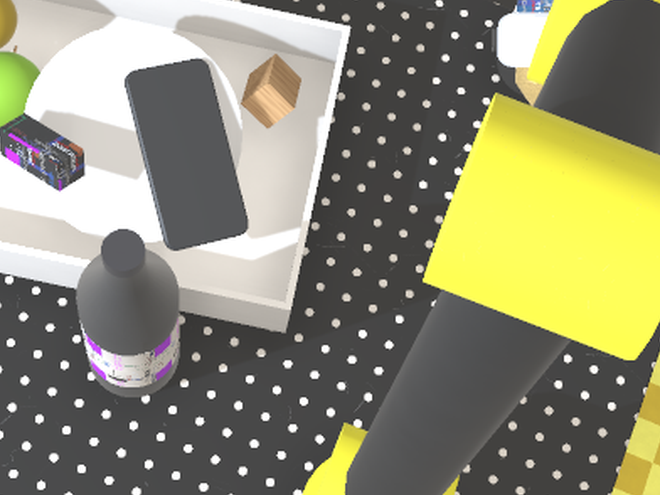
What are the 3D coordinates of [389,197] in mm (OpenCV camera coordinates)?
(53, -44, 1508)

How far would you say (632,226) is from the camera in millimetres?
683

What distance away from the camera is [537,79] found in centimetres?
93.7

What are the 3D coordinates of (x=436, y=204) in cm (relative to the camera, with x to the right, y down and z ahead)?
(9.5, -3.8, 151.0)

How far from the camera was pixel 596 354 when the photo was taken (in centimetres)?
148.2

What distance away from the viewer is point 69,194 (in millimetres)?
1454

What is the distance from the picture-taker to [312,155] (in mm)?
1510

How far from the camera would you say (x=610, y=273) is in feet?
2.25

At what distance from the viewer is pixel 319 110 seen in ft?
5.00

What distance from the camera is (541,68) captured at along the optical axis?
0.92m

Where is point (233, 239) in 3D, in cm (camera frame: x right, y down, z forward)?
(-8.4, -0.7, 148.1)

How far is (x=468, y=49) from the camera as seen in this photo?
1557 mm

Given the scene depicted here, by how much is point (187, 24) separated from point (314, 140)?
0.505 ft
